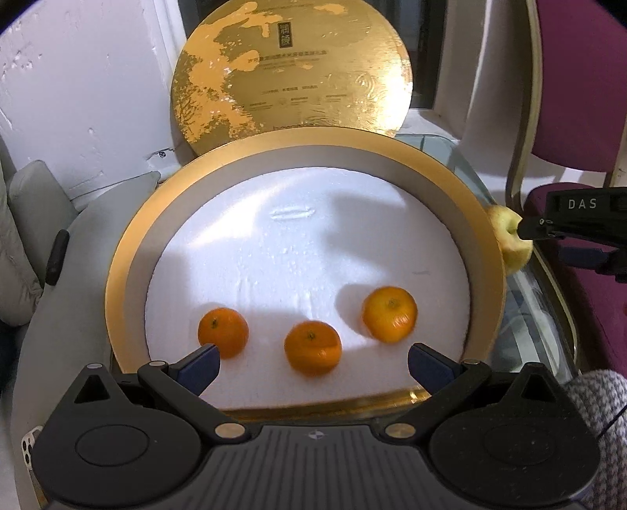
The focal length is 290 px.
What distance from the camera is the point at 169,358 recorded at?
24.3cm

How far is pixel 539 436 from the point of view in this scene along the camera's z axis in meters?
0.044

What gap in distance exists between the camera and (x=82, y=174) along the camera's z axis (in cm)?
43.5

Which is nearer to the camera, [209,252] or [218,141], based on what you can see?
[209,252]

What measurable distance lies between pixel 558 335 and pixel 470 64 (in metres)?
0.463

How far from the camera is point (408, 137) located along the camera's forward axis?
19.11 inches

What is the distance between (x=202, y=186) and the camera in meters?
0.341

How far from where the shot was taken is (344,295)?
271 mm

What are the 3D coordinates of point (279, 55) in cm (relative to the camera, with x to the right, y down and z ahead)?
(-5.3, -31.4, 32.9)

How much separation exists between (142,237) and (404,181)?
1.036 ft

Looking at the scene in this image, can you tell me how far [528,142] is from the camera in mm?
354

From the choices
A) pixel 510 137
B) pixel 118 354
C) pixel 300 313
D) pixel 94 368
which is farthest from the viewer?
pixel 510 137

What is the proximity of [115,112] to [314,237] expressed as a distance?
422 mm

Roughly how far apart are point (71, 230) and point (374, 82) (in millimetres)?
539

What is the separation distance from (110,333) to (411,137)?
0.547m

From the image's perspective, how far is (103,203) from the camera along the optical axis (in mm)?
385

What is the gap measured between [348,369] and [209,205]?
10.54 inches

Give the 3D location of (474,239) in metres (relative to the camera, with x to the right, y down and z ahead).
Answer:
(0.155, -0.034, 0.255)

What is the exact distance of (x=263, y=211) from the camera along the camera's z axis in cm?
34.2

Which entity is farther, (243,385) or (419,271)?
(419,271)

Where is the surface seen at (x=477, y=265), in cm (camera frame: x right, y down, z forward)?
(15.5, -0.9, 25.2)

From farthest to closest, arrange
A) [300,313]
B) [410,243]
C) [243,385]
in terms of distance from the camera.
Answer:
[410,243] → [300,313] → [243,385]

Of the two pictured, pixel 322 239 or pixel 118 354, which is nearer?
pixel 118 354
